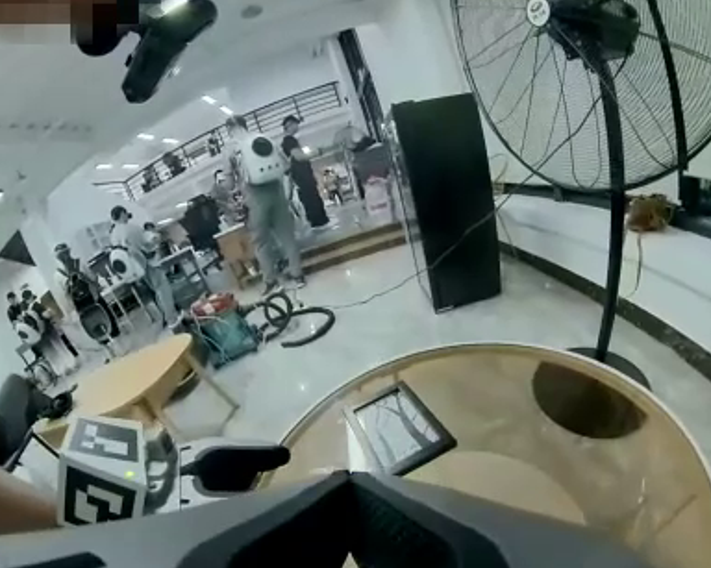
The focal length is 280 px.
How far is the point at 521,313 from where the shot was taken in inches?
53.34

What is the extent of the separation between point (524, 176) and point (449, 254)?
1074 mm

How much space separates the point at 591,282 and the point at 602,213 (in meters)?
0.382

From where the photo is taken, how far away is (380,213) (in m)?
3.635

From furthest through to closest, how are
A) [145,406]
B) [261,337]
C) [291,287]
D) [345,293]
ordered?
1. [291,287]
2. [345,293]
3. [261,337]
4. [145,406]

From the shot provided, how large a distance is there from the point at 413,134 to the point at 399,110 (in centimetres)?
12.9

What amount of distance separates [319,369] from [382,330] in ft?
1.416

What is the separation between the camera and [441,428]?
1.119 feet

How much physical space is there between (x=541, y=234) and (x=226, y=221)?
366.8 centimetres

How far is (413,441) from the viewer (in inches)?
13.22

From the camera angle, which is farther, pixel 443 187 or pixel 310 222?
pixel 310 222

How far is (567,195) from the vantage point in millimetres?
1583

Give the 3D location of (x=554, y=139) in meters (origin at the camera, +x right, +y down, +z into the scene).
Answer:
(1.184, -0.921, 1.467)

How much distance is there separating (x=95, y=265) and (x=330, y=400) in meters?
5.122

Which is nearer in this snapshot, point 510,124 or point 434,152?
point 434,152

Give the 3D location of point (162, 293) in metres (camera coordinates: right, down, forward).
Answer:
(-2.577, 0.038, 3.343)

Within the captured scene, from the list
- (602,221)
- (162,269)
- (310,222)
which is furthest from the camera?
(310,222)

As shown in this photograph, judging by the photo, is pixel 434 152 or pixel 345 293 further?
pixel 345 293

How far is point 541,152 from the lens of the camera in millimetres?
1623

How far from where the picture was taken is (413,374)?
51.4cm

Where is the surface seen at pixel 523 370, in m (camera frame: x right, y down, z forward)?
(0.301, 0.145, 0.442)

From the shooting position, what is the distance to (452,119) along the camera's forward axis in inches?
49.00

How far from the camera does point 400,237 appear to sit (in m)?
3.282
